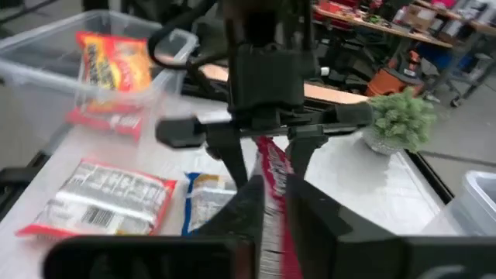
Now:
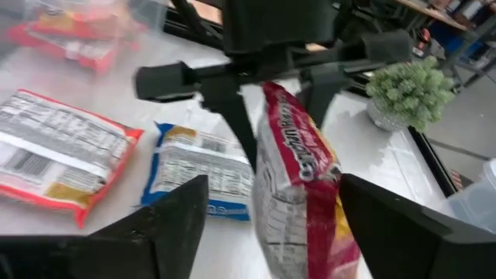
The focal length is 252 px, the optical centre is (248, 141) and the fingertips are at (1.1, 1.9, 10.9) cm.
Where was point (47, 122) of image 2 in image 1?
[106, 183]
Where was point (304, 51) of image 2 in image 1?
[291, 113]
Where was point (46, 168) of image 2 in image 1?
[110, 219]
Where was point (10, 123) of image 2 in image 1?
[81, 187]
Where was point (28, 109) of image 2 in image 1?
[91, 175]
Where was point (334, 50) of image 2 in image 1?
[316, 114]
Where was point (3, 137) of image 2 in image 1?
[78, 198]
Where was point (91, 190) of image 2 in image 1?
[144, 233]
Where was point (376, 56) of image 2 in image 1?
[347, 121]
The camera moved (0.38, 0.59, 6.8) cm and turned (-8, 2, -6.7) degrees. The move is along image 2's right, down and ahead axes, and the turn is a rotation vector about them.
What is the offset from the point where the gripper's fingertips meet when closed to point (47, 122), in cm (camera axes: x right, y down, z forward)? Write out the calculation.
Match in image 1: (106, 183)
Lens distortion: small
With the camera's turn undone = (106, 183) rotated by (8, -2, 6.7) degrees = (94, 131)
Parallax in x = 94 - 47 = 47 px
Pixels from centre = 94 - 248 = -154 px
Depth = (focal length × move right - pixels from centre × move ahead) / parallax = (252 × 0.38 - (-154) × 6.8) / 47 = (95.76 - (-1047.2)) / 47 = 1142.96 / 47 = 24.3 cm
Right of the camera ≈ -19.7 cm
Down from the camera ≈ -1.9 cm
Offset = (right, down, depth) - fingertips = (-19.7, -1.9, 24.3) - (1.1, 1.9, 10.9) = (-20.8, -3.8, 13.4) cm
Between the fingers? no
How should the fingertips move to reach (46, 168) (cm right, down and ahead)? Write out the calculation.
Match in image 1: (110, 219)
Lens distortion: small
With the camera's turn undone = (110, 219) rotated by (8, -2, 6.7) degrees = (96, 166)
Parallax in x = 96 - 46 = 50 px
Pixels from centre = 96 - 248 = -152 px
Depth = (focal length × move right - pixels from centre × move ahead) / parallax = (252 × 0.38 - (-152) × 6.8) / 50 = (95.76 - (-1033.6)) / 50 = 1129.36 / 50 = 22.6 cm
Right of the camera ≈ -18.4 cm
Down from the camera ≈ 2.5 cm
Offset = (right, down, depth) - fingertips = (-18.4, 2.5, 22.6) - (1.1, 1.9, 10.9) = (-19.5, 0.6, 11.7) cm
Between the fingers? no
